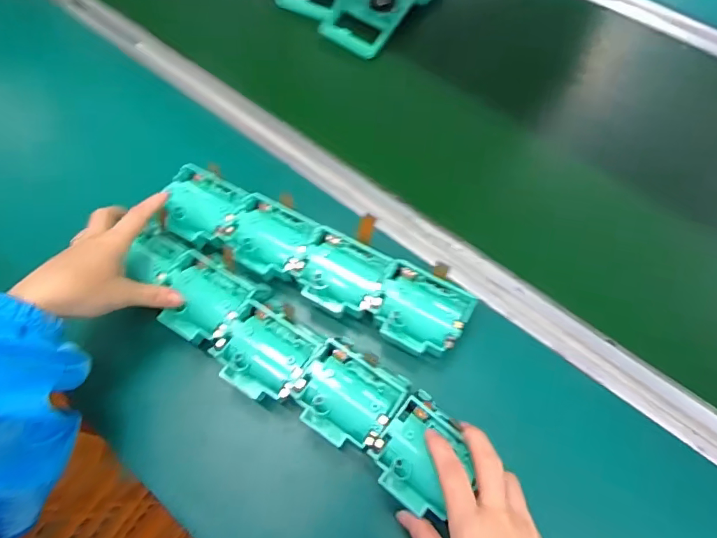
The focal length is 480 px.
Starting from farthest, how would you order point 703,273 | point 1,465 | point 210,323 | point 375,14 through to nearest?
point 703,273
point 375,14
point 210,323
point 1,465

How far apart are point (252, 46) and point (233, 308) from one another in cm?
46.6

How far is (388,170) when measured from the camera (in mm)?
878

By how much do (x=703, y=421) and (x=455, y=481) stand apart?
23.1 centimetres

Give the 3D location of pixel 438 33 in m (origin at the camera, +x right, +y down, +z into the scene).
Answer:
(0.122, -0.363, 0.750)

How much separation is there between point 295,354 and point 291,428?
0.198 feet

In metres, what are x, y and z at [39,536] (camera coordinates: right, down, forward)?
(-0.286, 0.240, 0.418)

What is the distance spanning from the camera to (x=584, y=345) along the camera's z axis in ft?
1.42

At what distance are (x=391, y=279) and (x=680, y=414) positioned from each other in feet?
0.85

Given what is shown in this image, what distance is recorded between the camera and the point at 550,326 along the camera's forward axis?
436 mm

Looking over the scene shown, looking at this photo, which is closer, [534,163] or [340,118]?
[340,118]

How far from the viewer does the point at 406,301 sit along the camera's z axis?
404 millimetres

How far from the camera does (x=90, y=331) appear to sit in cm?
39.4

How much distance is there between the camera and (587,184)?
0.87 m

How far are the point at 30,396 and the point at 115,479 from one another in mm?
232

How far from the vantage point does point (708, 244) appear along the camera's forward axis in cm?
72.9

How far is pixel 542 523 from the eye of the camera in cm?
45.9

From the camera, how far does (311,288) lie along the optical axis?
16.29 inches

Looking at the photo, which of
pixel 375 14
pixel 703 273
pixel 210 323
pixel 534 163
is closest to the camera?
pixel 210 323

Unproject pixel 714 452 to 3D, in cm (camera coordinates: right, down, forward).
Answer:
(28.0, 14.5, 39.5)

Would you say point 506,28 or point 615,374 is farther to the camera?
point 506,28

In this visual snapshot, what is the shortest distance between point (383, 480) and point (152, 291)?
23.0 cm

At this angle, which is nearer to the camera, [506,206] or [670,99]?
[670,99]
